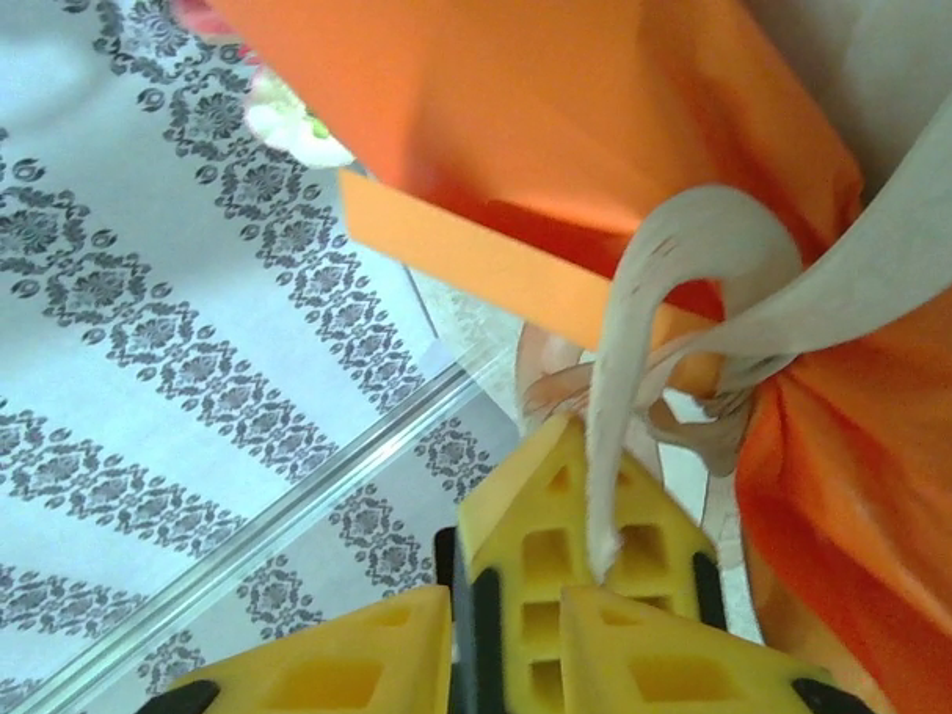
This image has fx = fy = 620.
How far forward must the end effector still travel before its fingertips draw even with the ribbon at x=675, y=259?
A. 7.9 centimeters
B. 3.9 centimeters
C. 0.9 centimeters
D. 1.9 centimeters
D
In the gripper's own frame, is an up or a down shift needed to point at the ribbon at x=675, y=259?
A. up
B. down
A
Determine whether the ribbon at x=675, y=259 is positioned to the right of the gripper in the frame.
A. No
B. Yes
B
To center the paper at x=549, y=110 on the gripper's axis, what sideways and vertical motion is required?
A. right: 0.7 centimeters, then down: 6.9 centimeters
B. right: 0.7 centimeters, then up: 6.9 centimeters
B
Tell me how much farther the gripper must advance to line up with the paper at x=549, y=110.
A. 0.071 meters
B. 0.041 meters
B
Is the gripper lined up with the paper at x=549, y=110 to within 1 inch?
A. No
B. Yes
A
